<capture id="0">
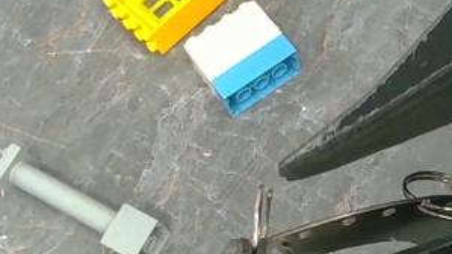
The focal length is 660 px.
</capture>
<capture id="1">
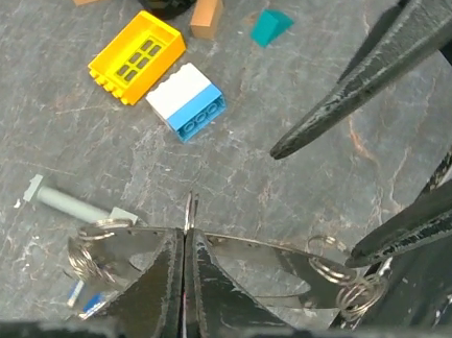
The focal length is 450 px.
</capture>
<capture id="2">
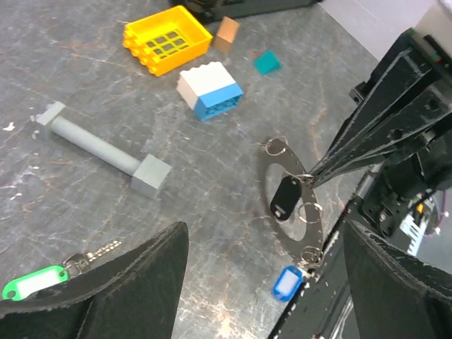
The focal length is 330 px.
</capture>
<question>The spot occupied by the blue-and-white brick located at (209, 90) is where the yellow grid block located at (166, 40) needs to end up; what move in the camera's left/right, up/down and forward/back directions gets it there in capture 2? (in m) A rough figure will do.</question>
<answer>right 0.07 metres, down 0.08 metres and back 0.04 metres</answer>
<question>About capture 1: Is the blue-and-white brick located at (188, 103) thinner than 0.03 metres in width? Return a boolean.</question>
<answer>false</answer>
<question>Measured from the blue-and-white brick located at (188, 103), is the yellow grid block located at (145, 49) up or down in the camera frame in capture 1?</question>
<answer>up</answer>
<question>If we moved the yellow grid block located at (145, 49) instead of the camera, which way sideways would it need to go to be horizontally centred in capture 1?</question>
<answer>right</answer>
